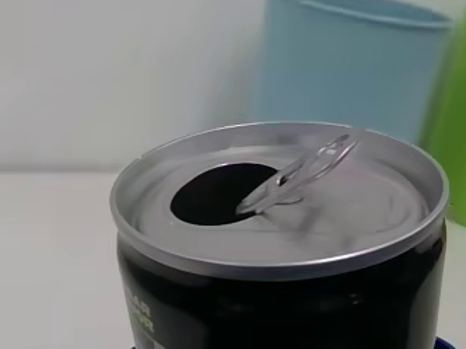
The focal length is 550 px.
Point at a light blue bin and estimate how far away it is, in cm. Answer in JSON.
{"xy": [312, 51], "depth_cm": 41.1}
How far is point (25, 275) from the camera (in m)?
0.421
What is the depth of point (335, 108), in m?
0.426
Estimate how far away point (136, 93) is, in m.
0.570
